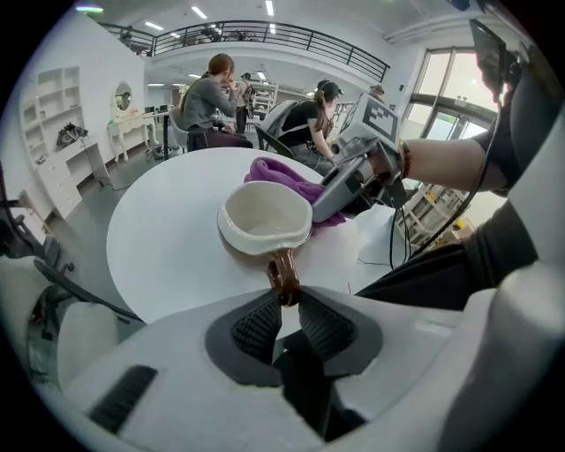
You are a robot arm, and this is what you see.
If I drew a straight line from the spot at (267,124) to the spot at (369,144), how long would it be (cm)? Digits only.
126
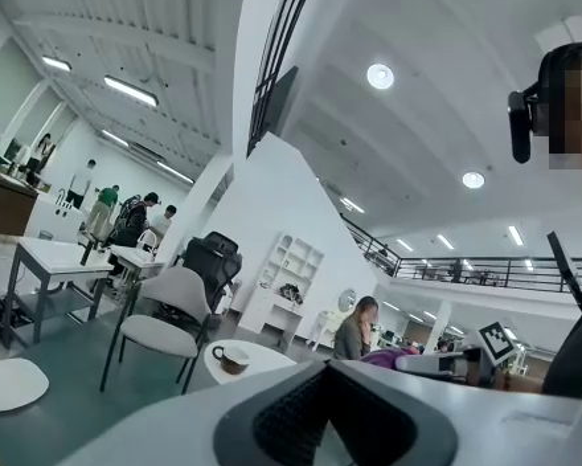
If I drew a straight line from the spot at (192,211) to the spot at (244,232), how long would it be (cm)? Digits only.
99
